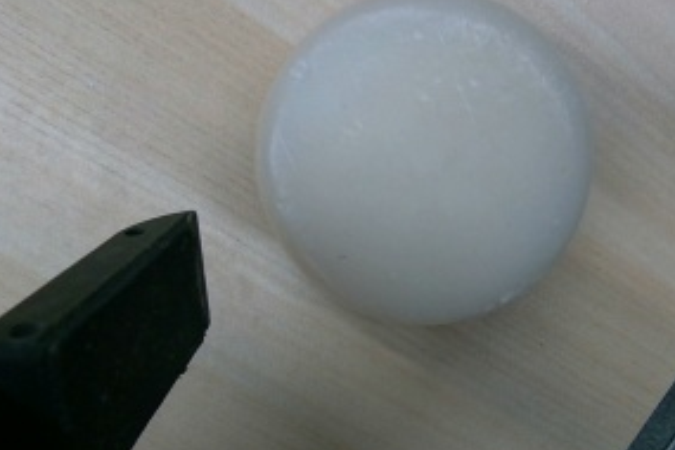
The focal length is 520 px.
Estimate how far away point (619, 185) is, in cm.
13.5
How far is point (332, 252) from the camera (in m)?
0.096
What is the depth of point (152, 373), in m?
0.073
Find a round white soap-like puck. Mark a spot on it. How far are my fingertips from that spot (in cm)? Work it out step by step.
Where the fingertips would meet: at (449, 226), depth ≈ 11.2 cm
Round white soap-like puck: at (427, 155), depth ≈ 9.4 cm
Ahead = object depth - fingertip depth = 9.4 - 11.2 = -1.8 cm
Right of the fingertips ≈ -0.5 cm
Down from the fingertips ≈ -1.4 cm
Total distance = √(ahead² + right² + down²) = √((-1.8)² + (-0.5)² + (-1.4)²) = 2.3 cm
